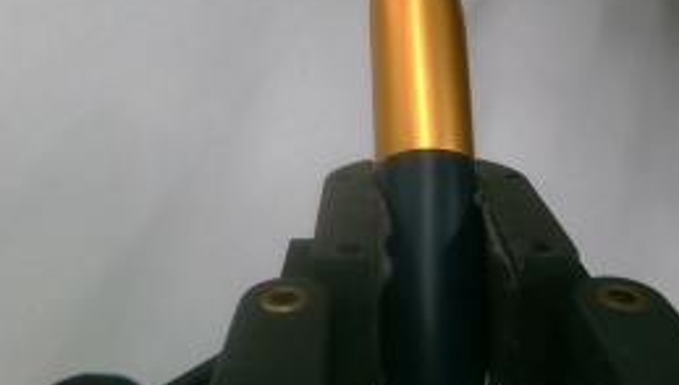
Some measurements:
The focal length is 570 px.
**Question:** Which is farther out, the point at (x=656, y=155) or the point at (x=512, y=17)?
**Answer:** The point at (x=512, y=17)

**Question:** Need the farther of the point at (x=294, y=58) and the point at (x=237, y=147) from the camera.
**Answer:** The point at (x=294, y=58)

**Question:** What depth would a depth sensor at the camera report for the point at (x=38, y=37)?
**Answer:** 22.5 centimetres

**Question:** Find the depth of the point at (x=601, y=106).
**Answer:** 25.1 centimetres

